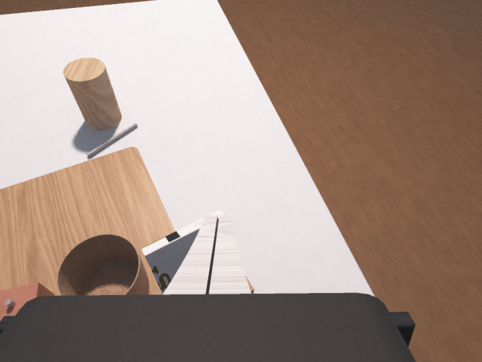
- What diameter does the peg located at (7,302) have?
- about 0.2 inches
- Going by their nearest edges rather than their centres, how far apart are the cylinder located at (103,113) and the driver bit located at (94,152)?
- about 0.8 inches
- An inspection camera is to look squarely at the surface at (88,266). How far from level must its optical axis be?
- about 3°
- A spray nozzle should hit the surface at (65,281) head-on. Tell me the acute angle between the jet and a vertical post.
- about 89°
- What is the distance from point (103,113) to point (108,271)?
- about 9.1 inches
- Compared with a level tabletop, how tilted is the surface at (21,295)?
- about 0°
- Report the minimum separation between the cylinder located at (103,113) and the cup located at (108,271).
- about 8.3 inches
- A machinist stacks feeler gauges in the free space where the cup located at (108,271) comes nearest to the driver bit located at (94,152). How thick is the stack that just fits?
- about 6.4 inches
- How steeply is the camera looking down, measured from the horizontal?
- about 53°
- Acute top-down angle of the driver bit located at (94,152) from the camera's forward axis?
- about 37°
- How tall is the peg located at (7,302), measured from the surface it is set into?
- about 0.3 inches
